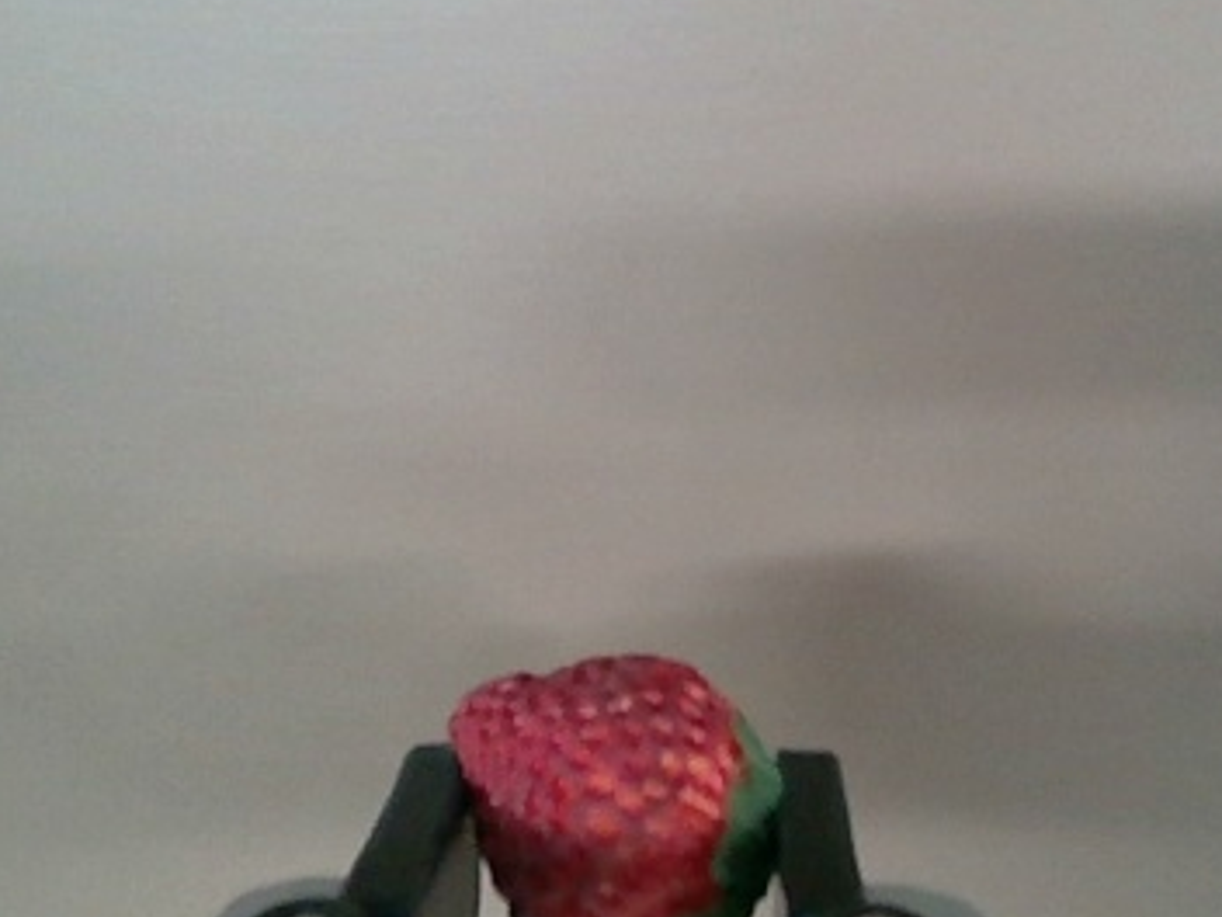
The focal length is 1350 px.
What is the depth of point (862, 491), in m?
0.226
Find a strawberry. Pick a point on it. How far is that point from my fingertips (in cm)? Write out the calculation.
Where the fingertips would meet: at (632, 828), depth ≈ 16.4 cm
Strawberry: at (623, 786), depth ≈ 13.9 cm
Forward = object depth - fingertip depth = 13.9 - 16.4 = -2.5 cm
Right of the fingertips ≈ 0.1 cm
Down from the fingertips ≈ -1.3 cm
Total distance = √(forward² + right² + down²) = √((-2.5)² + 0.1² + (-1.3)²) = 2.8 cm
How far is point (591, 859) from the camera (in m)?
0.137
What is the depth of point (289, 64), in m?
0.220
